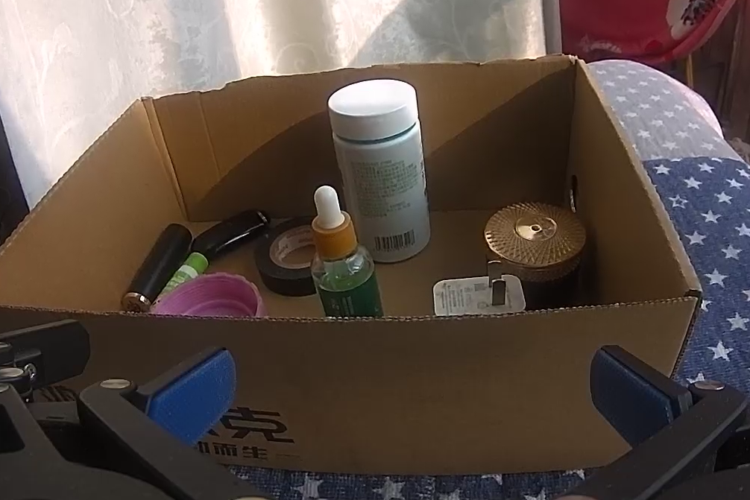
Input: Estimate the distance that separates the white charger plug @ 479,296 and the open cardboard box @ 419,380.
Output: 8.1 centimetres
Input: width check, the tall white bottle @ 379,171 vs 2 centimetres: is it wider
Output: Yes
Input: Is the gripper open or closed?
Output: The gripper is open, with its blue-padded jaws wide apart.
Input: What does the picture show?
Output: An open box holding a white bottle, a green dropper bottle, a roll of black tape and other small items sits on star-patterned fabric in front of a gripper.
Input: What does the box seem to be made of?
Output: Brown cardboard
